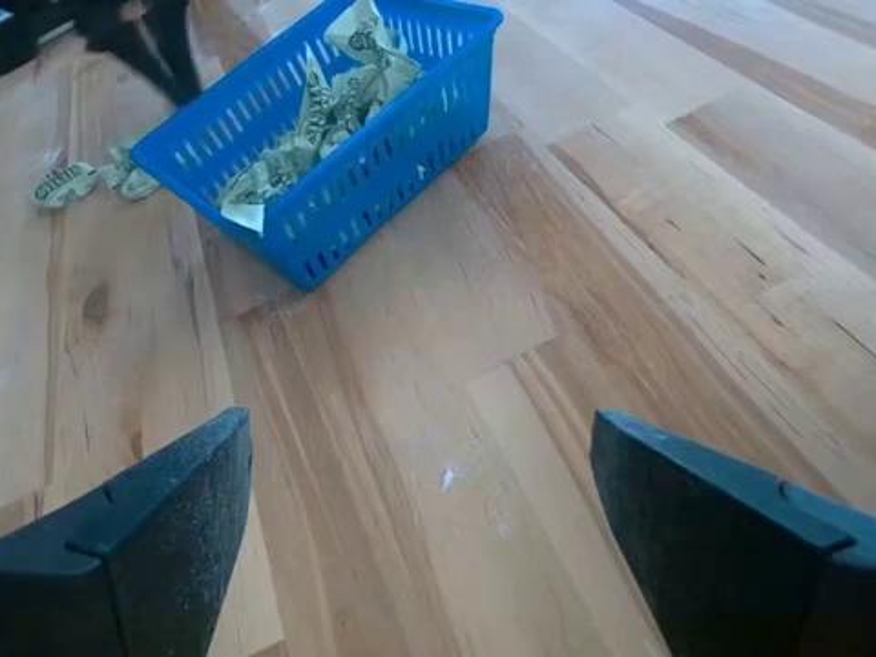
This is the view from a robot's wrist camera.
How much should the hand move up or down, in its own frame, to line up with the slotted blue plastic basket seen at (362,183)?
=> Up: 2.5cm
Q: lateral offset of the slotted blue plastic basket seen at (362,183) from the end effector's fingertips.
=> Left: 1.8cm
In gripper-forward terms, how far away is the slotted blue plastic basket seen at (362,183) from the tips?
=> 17.1cm
